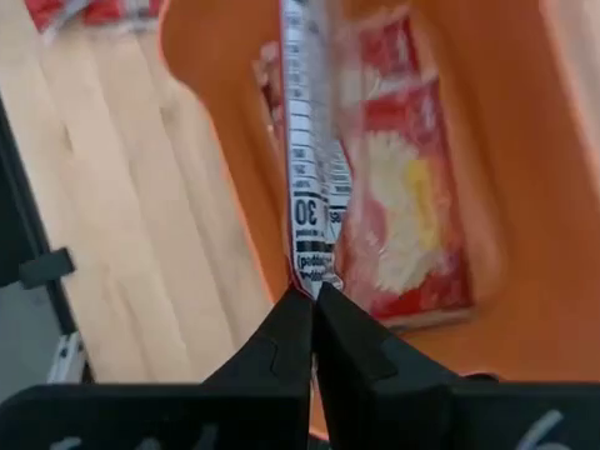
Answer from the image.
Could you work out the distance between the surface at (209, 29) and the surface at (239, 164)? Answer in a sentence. The straight-line distance between the surface at (209, 29) and the surface at (239, 164) is 0.085 m.
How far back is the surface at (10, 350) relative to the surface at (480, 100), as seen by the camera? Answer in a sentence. The depth gap between the surface at (480, 100) and the farther surface at (10, 350) is 0.552 m.
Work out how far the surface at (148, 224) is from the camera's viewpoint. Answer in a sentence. The surface at (148, 224) appears at a camera distance of 0.353 m.
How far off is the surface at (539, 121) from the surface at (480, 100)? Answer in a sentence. Measured in 3D, the distance from the surface at (480, 100) to the surface at (539, 121) is 0.065 m.
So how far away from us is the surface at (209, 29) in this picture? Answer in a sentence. From where the picture was taken, the surface at (209, 29) is about 0.239 m away.
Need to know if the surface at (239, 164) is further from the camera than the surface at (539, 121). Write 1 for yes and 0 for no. 1
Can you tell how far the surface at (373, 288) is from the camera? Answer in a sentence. The image puts the surface at (373, 288) at a depth of 0.303 m.
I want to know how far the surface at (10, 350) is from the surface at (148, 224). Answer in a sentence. The direct distance between the surface at (10, 350) and the surface at (148, 224) works out to 0.737 m.
